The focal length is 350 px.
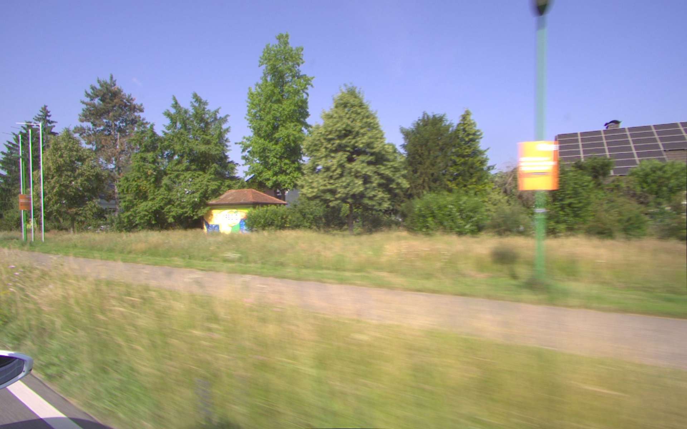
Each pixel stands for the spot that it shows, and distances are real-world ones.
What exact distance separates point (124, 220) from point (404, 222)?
25962 millimetres

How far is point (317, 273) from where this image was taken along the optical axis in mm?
8876

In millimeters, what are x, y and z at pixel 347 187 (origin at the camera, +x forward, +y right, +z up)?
(16638, 166, 1543)

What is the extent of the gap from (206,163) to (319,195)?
17519 mm

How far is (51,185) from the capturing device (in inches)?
1106

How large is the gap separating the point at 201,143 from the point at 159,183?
5.10 meters

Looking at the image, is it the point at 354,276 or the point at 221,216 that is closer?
the point at 354,276

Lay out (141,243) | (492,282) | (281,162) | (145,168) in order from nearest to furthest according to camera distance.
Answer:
(492,282) → (141,243) → (145,168) → (281,162)

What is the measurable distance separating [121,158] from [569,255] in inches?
1649

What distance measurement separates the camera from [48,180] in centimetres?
2841

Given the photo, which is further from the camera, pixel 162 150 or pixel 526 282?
pixel 162 150

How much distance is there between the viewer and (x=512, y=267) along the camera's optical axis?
8.14 m

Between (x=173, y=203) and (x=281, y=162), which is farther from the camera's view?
(x=281, y=162)

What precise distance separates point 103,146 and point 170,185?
16.2 meters

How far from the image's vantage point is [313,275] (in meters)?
8.50

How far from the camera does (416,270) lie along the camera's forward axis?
27.1ft

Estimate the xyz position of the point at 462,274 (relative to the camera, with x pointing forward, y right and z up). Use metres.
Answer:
(8.02, 2.70, -1.17)

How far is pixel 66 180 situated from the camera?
28.0 m

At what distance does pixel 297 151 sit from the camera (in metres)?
32.7

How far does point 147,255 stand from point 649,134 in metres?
35.9

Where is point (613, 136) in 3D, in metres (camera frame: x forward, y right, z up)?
(29.37, 22.49, 6.83)

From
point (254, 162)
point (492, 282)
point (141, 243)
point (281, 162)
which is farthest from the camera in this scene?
point (254, 162)

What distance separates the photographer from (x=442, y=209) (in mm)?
16121
